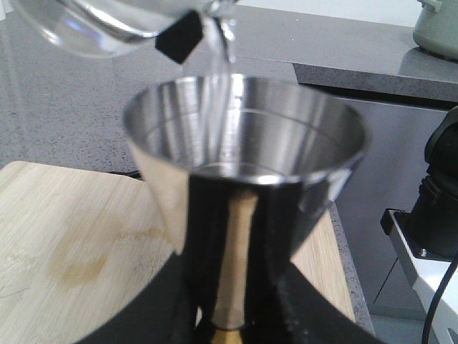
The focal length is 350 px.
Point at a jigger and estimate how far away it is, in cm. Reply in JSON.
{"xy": [244, 178], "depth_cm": 5.5}
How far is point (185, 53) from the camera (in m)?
0.098
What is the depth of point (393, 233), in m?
0.453
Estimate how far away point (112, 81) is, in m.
0.535
